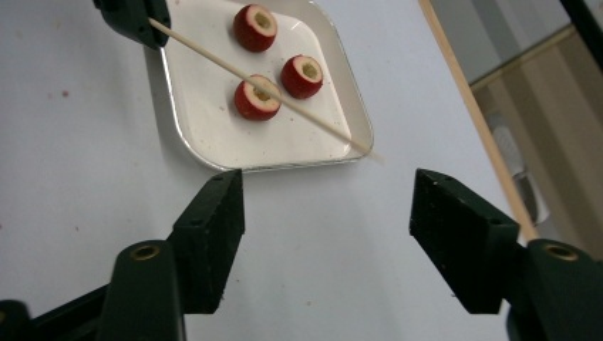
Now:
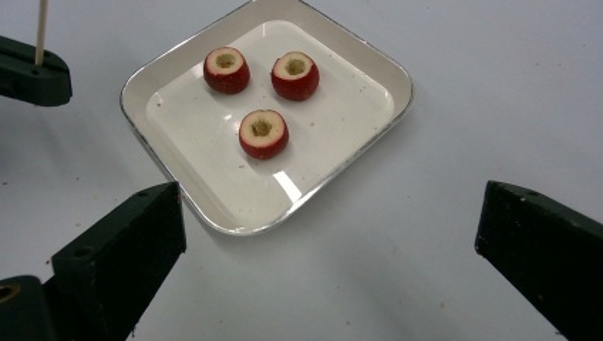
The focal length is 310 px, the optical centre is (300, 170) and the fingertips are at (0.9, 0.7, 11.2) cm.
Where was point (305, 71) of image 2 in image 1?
[314, 79]
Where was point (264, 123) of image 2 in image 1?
[263, 91]
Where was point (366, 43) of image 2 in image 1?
[359, 93]
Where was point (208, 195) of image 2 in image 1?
[181, 108]
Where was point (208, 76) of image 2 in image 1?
[241, 20]
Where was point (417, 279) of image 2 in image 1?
[302, 277]
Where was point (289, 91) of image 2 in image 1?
[293, 84]
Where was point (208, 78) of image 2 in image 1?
[238, 21]
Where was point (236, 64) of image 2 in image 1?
[269, 31]
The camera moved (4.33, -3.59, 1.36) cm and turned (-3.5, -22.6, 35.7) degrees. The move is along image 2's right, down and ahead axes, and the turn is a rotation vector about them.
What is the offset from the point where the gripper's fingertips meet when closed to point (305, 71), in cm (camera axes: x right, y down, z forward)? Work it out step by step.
Match in image 1: (314, 79)
Lens distortion: small
Without the rotation = (314, 79) rotated by (3.5, 22.6, -35.7) degrees = (369, 24)
Parallax in x = 369 - 305 = 64 px
Pixels from centre = 369 - 300 = 69 px
Depth = (focal length * move right - pixels from centre * move ahead) / parallax = (310 * 4.33 - 69 * 1.36) / 64 = (1342.3 - 93.84) / 64 = 1248.46 / 64 = 19.5 cm
Right of the camera = (x - centre x) * depth / focal length = (305 - 300) * 19.5 / 310 = 0.3 cm
Down from the camera = (y - centre y) * depth / focal length = (71 - 170) * 19.5 / 310 = -6.2 cm
Offset = (right, down, depth) - fingertips = (0.3, -6.2, 19.5) - (0.9, 0.7, 11.2) = (-0.6, -6.9, 8.3) cm
Between the fingers? no
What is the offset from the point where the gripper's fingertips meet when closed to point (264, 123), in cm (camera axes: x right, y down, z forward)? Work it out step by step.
Match in image 1: (263, 91)
Lens distortion: small
Without the rotation = (263, 91) rotated by (3.5, 22.6, -35.7) degrees = (333, 71)
Parallax in x = 333 - 264 = 69 px
Pixels from centre = 333 - 300 = 33 px
Depth = (focal length * move right - pixels from centre * move ahead) / parallax = (310 * 4.33 - 33 * 1.36) / 69 = (1342.3 - 44.88) / 69 = 1297.42 / 69 = 18.8 cm
Right of the camera = (x - centre x) * depth / focal length = (264 - 300) * 18.8 / 310 = -2.2 cm
Down from the camera = (y - centre y) * depth / focal length = (123 - 170) * 18.8 / 310 = -2.9 cm
Offset = (right, down, depth) - fingertips = (-2.2, -2.9, 18.8) - (0.9, 0.7, 11.2) = (-3.1, -3.6, 7.6) cm
Between the fingers? no
